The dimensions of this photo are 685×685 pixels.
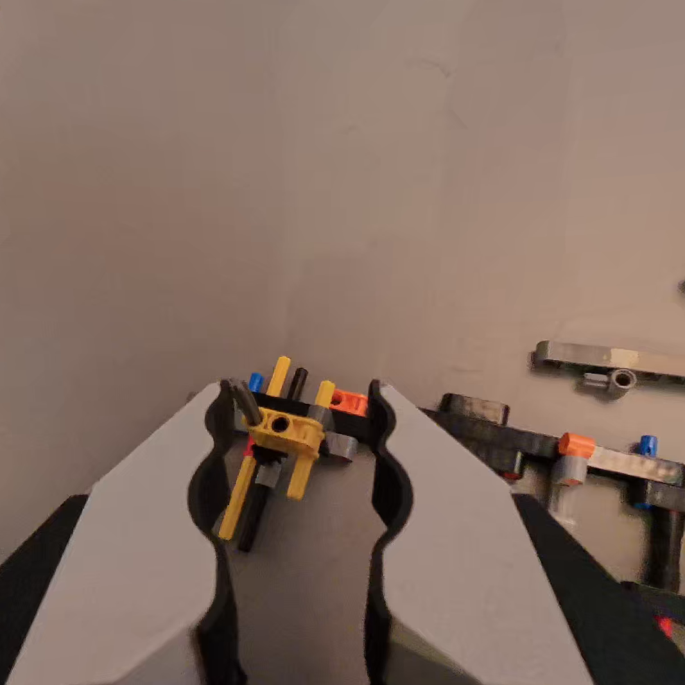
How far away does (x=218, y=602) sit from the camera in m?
0.07

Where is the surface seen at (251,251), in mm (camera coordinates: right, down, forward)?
(-41, -36, 231)

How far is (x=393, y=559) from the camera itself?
7.5 centimetres

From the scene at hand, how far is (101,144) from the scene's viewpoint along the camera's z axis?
27.0cm

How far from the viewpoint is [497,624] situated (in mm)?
66

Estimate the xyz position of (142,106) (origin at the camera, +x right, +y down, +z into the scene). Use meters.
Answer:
(-0.103, -0.115, 0.280)

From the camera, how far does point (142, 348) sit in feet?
0.69

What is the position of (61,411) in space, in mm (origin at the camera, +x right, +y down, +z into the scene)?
(-114, 29, 199)

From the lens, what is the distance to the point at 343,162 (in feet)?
0.83

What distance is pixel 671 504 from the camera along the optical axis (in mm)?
162

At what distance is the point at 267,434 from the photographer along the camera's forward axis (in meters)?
0.15

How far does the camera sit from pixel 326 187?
246 mm
